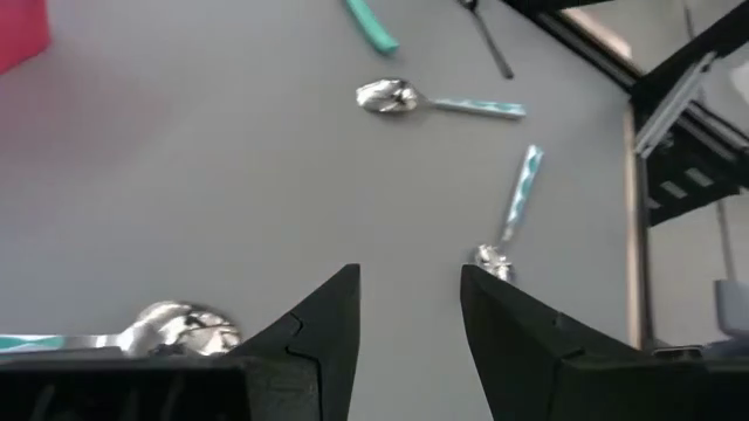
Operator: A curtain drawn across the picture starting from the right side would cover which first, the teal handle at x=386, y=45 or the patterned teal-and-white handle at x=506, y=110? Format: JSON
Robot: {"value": "the patterned teal-and-white handle"}
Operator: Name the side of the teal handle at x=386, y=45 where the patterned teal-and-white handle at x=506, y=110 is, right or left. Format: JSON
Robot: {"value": "right"}
